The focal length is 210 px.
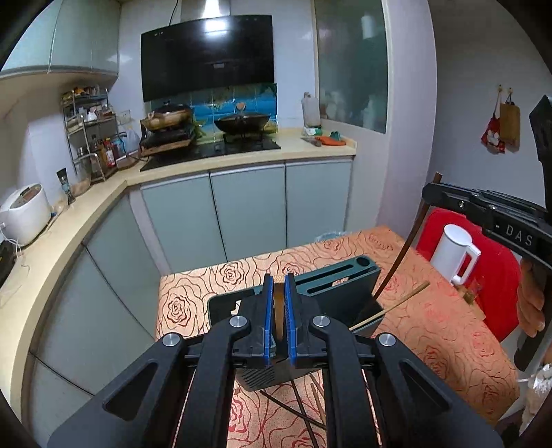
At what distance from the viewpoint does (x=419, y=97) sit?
64.3 cm

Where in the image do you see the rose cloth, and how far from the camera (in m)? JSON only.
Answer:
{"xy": [431, 310], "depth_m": 0.338}

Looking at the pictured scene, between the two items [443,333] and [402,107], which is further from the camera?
[402,107]

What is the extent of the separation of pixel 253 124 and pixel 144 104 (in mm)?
834

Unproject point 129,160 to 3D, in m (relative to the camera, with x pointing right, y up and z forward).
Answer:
(-0.869, 0.405, 1.003)

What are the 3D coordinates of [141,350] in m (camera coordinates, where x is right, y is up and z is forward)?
(-0.597, -0.543, 0.696)

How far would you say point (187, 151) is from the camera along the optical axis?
1.092 meters

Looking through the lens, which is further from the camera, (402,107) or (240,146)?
(240,146)

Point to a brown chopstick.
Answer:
(278, 310)

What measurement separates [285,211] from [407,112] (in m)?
0.801

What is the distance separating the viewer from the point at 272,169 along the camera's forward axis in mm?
998

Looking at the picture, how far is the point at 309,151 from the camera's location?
0.991m

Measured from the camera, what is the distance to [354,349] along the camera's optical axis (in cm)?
6.2

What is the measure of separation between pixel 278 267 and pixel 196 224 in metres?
0.724

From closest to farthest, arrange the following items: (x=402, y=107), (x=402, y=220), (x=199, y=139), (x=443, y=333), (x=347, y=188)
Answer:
(x=443, y=333) → (x=402, y=107) → (x=402, y=220) → (x=347, y=188) → (x=199, y=139)

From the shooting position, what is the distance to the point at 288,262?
49.7 cm

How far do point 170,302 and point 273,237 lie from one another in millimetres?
859

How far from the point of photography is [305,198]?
1129mm

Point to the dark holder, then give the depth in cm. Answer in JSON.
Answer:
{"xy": [342, 289], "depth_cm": 23.5}

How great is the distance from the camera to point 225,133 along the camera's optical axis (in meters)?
1.133
